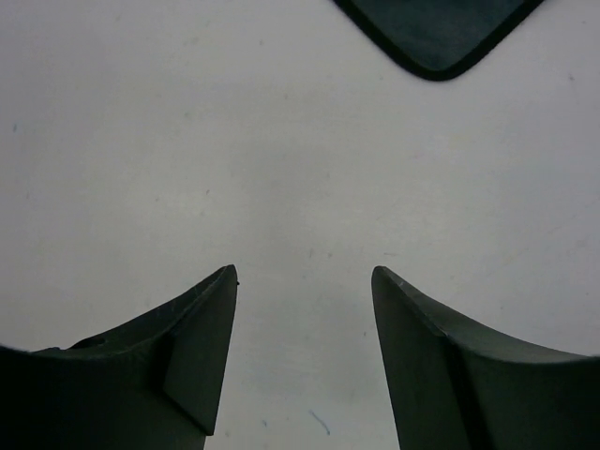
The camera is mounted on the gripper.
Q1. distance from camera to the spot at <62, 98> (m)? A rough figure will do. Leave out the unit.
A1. 0.32

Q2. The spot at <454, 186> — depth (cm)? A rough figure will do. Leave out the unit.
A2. 30

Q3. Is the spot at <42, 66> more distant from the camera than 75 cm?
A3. no

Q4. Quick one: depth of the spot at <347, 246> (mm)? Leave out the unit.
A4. 299

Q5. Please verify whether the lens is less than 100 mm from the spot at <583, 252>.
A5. no

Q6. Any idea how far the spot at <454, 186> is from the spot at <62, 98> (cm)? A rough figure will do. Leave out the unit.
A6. 35

